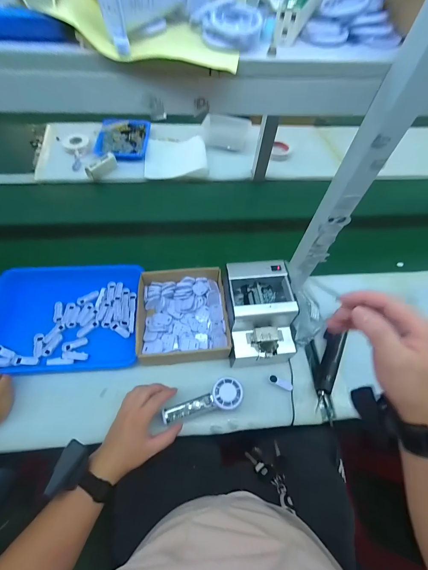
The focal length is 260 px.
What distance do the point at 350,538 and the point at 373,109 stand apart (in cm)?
73.0

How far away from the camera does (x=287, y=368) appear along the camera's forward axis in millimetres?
551

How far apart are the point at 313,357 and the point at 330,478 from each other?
25.1cm

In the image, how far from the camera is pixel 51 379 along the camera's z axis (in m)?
0.510

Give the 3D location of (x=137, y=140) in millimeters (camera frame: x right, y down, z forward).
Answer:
(-288, -544, 959)

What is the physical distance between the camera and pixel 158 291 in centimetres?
60.2

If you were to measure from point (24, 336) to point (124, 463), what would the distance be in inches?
14.86

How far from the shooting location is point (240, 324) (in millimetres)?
492

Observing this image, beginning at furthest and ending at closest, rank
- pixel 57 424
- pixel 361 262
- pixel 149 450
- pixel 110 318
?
pixel 361 262
pixel 110 318
pixel 57 424
pixel 149 450

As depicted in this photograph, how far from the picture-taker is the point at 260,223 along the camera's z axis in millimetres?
1051

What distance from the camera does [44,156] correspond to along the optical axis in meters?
0.927

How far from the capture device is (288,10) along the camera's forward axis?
0.280m

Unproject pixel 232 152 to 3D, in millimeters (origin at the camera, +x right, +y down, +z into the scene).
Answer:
(67, -491, 949)

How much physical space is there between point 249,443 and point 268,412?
0.606 feet

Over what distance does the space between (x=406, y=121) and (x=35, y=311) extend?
77.1cm

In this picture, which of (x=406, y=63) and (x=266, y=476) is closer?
(x=406, y=63)

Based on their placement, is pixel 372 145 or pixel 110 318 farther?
pixel 110 318

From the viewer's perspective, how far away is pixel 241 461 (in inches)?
22.80

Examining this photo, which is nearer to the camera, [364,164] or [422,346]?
[422,346]

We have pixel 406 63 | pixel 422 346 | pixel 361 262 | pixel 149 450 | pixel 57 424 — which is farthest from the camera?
pixel 361 262

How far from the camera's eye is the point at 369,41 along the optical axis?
0.316 metres

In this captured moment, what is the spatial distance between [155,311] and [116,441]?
275 millimetres

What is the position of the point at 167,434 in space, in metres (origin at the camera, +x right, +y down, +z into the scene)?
(-0.082, 0.262, 0.447)
